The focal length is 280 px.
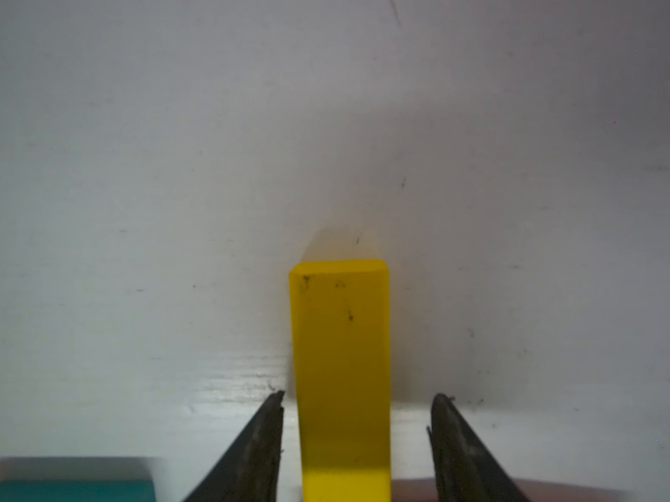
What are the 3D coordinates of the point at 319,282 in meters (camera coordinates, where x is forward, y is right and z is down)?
(0.083, -0.004, 0.009)

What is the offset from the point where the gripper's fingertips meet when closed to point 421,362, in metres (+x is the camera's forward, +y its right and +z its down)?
(0.006, 0.021, -0.013)

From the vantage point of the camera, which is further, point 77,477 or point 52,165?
point 77,477

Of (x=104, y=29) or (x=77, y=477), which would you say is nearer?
(x=104, y=29)

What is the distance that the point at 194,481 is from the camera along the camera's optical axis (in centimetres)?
11.2

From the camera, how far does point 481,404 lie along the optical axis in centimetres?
10.2

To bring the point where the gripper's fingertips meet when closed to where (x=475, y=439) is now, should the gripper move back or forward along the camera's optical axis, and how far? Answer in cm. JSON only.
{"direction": "back", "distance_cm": 2.0}

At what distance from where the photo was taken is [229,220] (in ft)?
0.306

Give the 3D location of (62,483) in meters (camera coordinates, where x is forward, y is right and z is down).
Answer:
(0.113, -0.103, 0.083)

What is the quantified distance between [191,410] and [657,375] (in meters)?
0.170

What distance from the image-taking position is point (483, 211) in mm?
89

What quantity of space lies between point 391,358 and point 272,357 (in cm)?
4.3

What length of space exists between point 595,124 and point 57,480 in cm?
22.3

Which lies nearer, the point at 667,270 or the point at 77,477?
the point at 667,270

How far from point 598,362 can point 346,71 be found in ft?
0.415

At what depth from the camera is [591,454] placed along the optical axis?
4.01 inches

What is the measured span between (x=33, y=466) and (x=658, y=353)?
0.763ft

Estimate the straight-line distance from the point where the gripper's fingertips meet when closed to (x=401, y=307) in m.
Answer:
0.035

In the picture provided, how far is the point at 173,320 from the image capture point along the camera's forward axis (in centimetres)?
10.0

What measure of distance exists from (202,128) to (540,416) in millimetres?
150

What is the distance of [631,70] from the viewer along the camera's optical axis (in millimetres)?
80

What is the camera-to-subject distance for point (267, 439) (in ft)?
0.278

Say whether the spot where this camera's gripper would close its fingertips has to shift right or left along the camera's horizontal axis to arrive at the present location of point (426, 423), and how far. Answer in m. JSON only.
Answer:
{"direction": "right", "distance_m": 0.024}

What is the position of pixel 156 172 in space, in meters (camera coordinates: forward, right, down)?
(0.091, -0.055, -0.023)

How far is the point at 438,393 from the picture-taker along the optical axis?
10.2 cm
